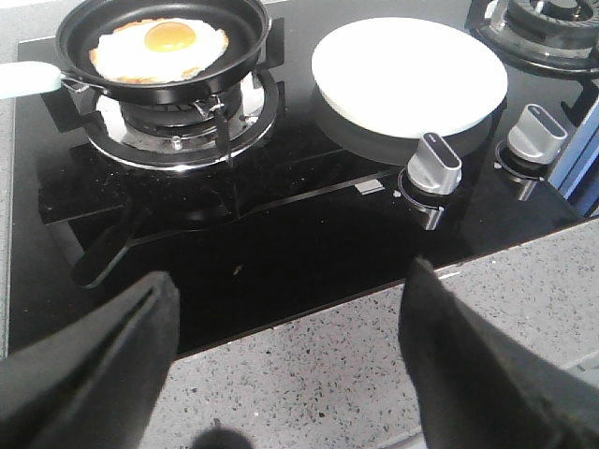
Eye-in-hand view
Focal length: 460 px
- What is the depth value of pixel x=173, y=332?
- Approx. 4.3 inches
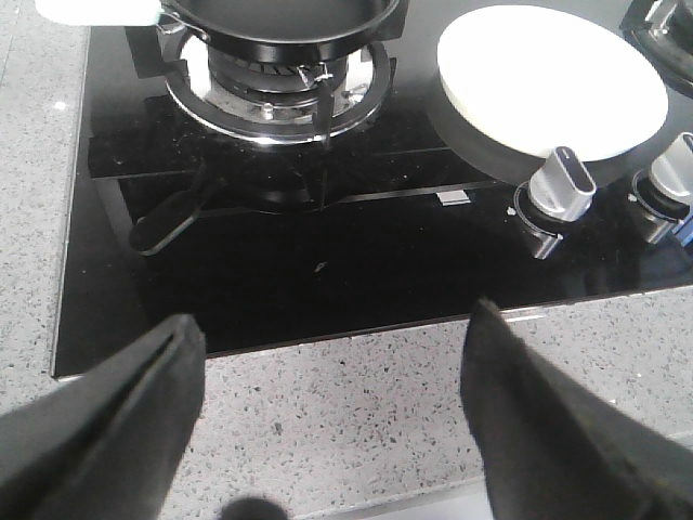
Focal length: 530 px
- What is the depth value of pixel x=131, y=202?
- Approx. 13.4 inches
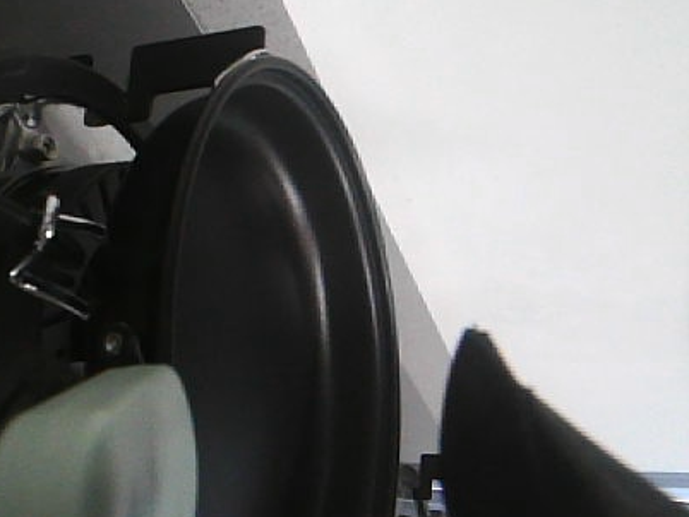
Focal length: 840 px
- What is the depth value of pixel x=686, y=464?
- Approx. 43.3 inches
